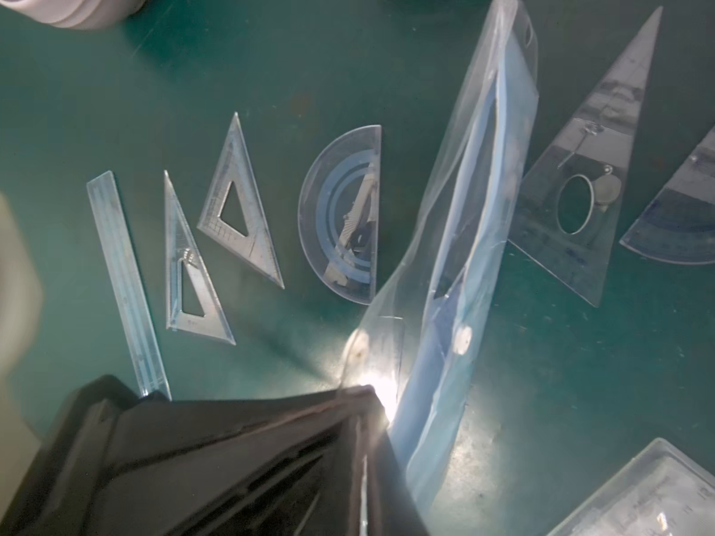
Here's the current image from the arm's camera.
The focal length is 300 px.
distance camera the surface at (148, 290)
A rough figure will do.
Approximately 27 cm.
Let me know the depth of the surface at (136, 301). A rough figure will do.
Somewhere near 27 cm.
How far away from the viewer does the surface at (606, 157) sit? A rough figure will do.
15 cm or so.
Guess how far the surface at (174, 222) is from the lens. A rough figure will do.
25 cm, roughly.
